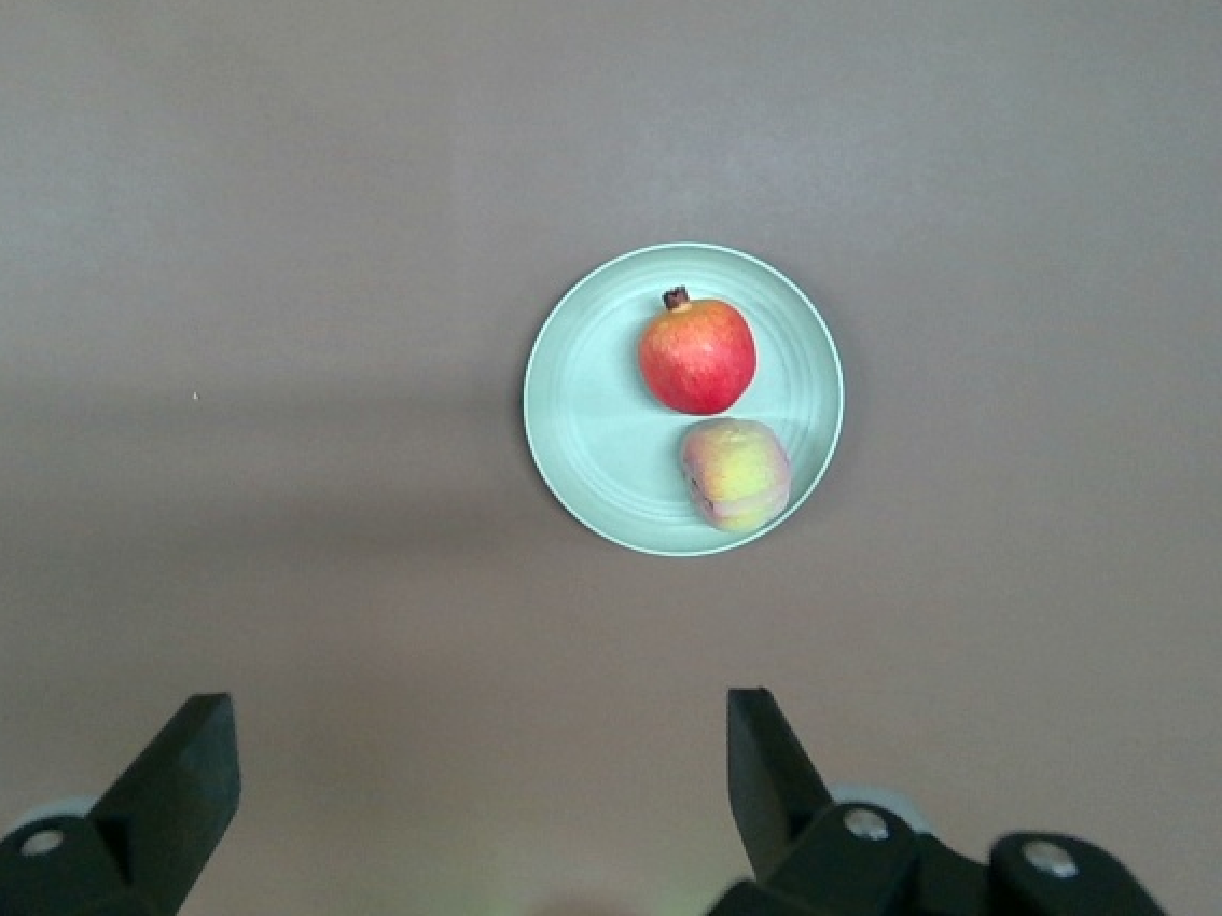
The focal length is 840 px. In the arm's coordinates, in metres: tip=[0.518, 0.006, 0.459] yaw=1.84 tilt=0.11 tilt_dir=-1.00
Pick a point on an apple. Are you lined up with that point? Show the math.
Apple: pixel (736, 464)
Going straight down, the gripper lands at: (579, 392)
Error right in the image: about 0.105 m
Error up in the image: about -0.039 m
Image right, in the arm's axes = (cos(yaw), sin(yaw)) = (cos(1.84), sin(1.84)) = (-0.266, 0.964)
Image up, in the arm's axes = (-sin(yaw), cos(yaw)) = (-0.964, -0.266)
Move = error right * image right + error up * image up = 0.105 * (-0.266, 0.964) + (-0.039) * (-0.964, -0.266) = (0.010, 0.112) m
Goal = tip + move = (0.518, 0.006) + (0.010, 0.112) = (0.528, 0.118) m
Length of the move = sqrt(0.010^2 + 0.112^2) = 0.112 m
Lined up (within 0.02 m)? 0.112 >= 0.02, so no
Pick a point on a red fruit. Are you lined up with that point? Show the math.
Red fruit: pixel (697, 354)
Going straight down, the gripper lands at: (579, 392)
Error right in the image: about 0.078 m
Error up in the image: about 0.035 m
Image right, in the arm's axes = (cos(yaw), sin(yaw)) = (cos(1.84), sin(1.84)) = (-0.266, 0.964)
Image up, in the arm's axes = (-sin(yaw), cos(yaw)) = (-0.964, -0.266)
Move = error right * image right + error up * image up = 0.078 * (-0.266, 0.964) + 0.035 * (-0.964, -0.266) = (-0.054, 0.066) m
Goal = tip + move = (0.518, 0.006) + (-0.054, 0.066) = (0.464, 0.072) m
Length of the move = sqrt((-0.054)^2 + 0.066^2) = 0.085 m
Lined up (within 0.02 m)? 0.085 >= 0.02, so no
